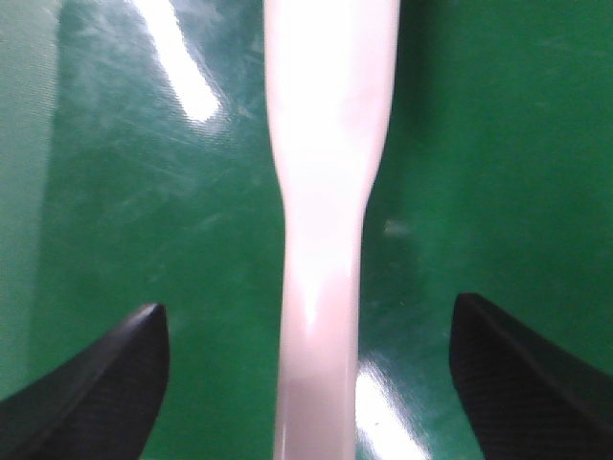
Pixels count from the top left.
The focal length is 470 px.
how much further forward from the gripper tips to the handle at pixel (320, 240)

Approx. 0.026 m.

